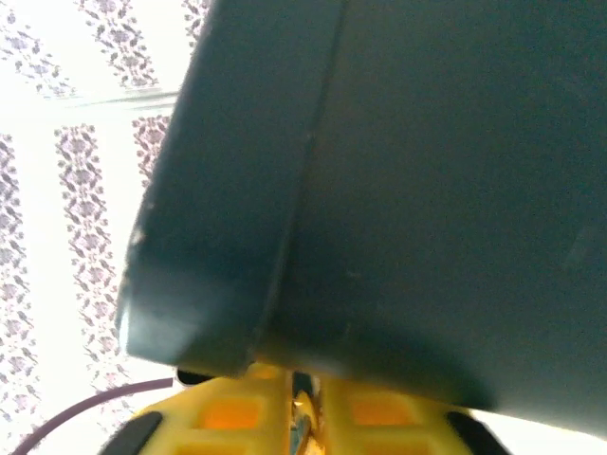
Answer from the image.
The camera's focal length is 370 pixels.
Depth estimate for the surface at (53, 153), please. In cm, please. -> It's about 66.5 cm away.
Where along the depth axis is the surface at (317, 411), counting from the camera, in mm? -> Maybe 102 mm.
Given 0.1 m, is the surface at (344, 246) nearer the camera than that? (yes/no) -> yes
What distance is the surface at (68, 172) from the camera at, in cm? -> Maybe 66.5 cm.
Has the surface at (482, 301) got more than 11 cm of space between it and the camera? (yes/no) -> no
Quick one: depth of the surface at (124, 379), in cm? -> I'd say 62.5 cm.
